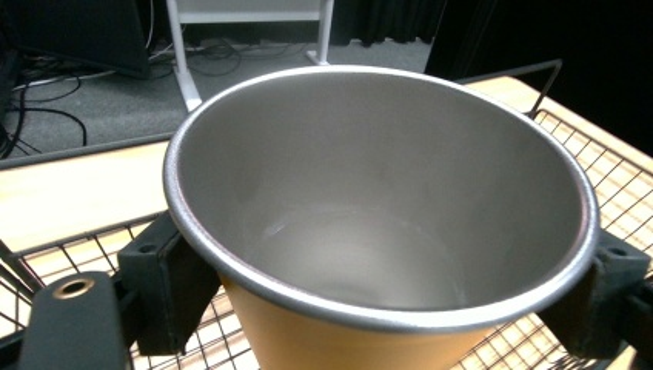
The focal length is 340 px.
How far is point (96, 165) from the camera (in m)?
0.275
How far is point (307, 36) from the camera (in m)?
2.033
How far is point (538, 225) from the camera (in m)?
0.067
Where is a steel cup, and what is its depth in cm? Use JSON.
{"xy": [385, 232], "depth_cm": 12.1}
